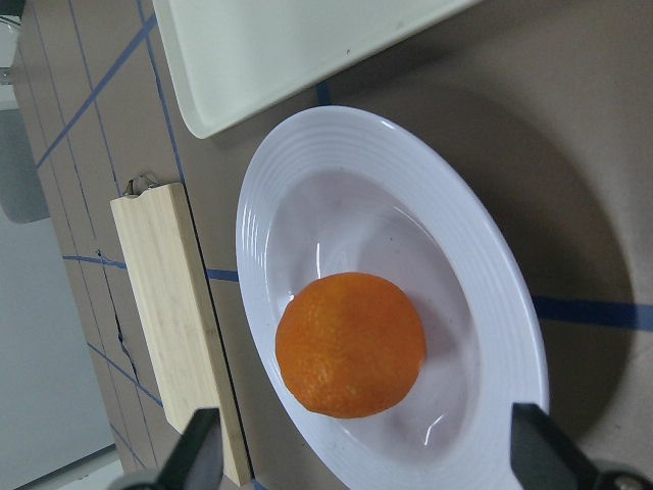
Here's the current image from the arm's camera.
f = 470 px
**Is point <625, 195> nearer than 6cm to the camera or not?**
No

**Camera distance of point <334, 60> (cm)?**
Around 25.3cm.

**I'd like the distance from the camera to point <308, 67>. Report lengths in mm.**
I'd estimate 271mm.

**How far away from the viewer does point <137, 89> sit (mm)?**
502mm.

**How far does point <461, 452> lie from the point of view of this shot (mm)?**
It's 219mm away.

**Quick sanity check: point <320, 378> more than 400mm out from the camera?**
No

